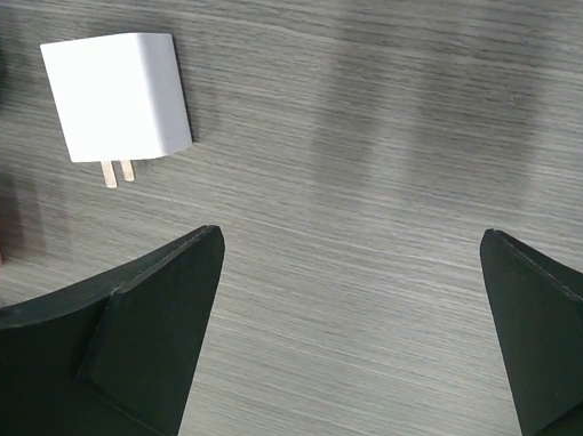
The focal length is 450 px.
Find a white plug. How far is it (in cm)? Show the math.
Position in the image: (117, 85)
Endpoints: (59, 119), (181, 95)
Apparent size = √((181 − 59)² + (119 − 95)²) = 124 px
Real size ≈ 5.8 cm
Depth = focal length × real size ÷ apparent size = 450 × 5.8 ÷ 124 = 21.0 cm
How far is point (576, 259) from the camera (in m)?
0.20
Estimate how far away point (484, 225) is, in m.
0.21
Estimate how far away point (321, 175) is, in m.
0.22
